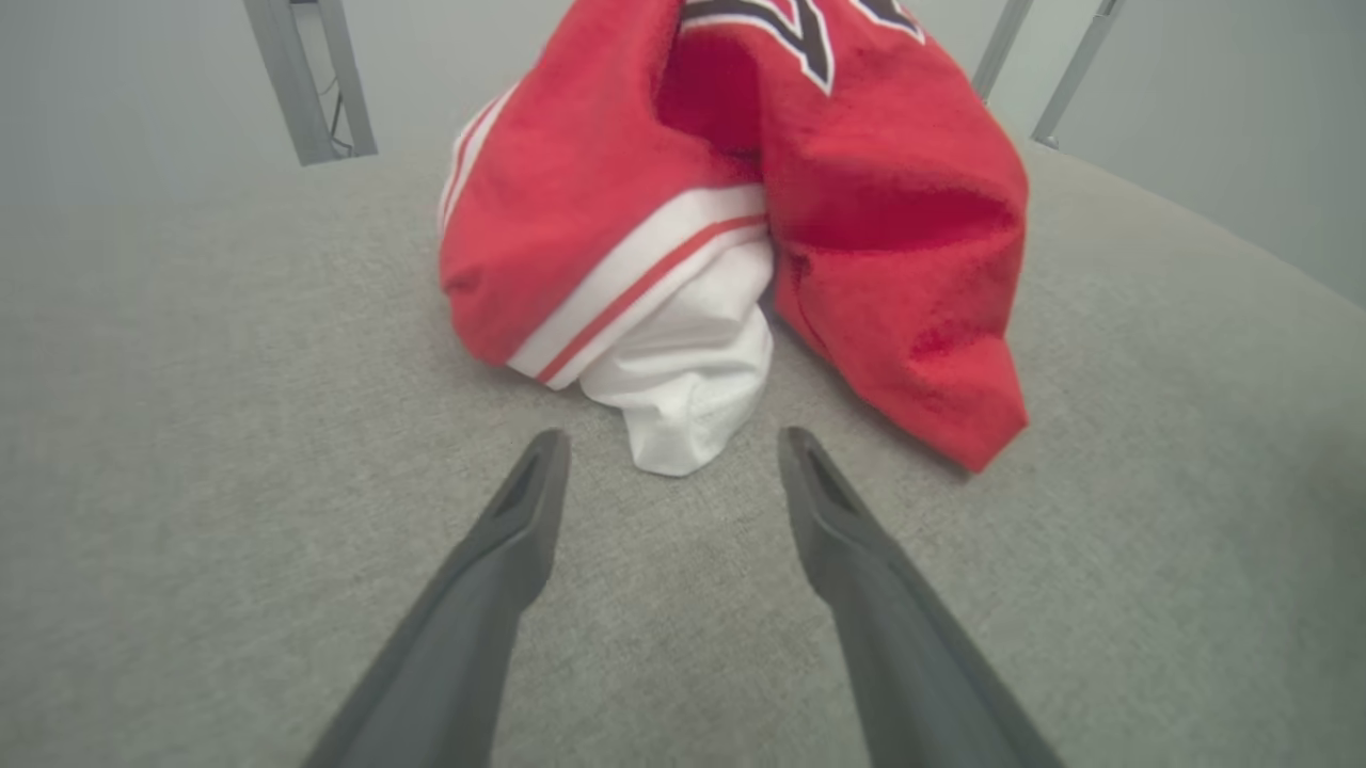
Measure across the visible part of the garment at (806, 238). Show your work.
Physical span: about 15.8 cm
Endpoints: (441, 238), (1022, 238)
Span in pixels = 1022 - 441 = 581 px
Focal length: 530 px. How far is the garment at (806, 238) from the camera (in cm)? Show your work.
Depth = focal length * physical span / span in pixels = 530 * 15.8 / 581 = 14.4 cm
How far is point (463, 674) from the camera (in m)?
0.063
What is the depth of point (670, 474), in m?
0.141
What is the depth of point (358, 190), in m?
0.239
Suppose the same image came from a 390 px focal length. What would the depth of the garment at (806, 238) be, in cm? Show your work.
Depth = focal length * physical span / span in pixels = 390 * 15.8 / 581 = 10.6 cm
